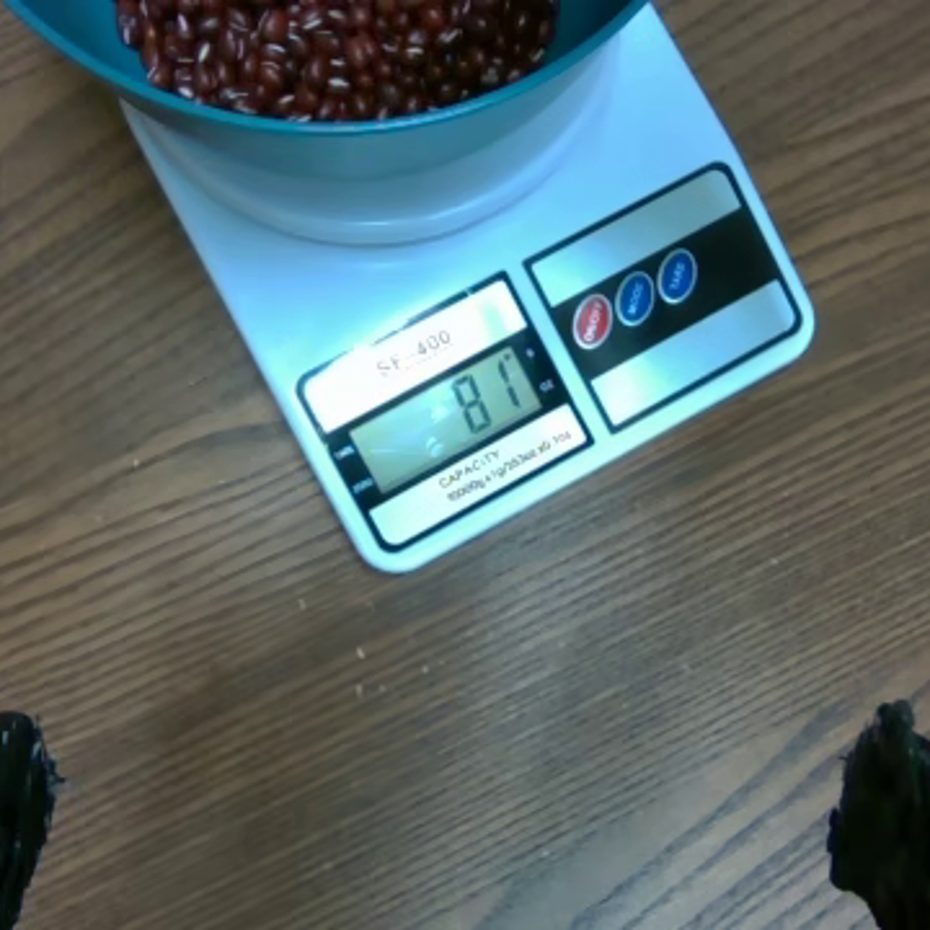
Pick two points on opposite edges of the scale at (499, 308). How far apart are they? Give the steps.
Real size ≈ 15.0 cm
Opposite edges: (251, 348), (709, 104)
Size in the image = √((709 − 251)² + (348 − 104)²) = 519 px
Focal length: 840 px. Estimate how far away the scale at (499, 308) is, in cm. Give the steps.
Distance = focal length × real size / size in the image = 840 × 15.0 / 519 = 24.3 cm
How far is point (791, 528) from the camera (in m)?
0.258
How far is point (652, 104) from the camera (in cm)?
24.2
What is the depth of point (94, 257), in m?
0.253
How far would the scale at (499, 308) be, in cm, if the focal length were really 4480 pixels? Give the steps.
Distance = focal length × real size / size in the image = 4480 × 15.0 / 519 = 129.5 cm
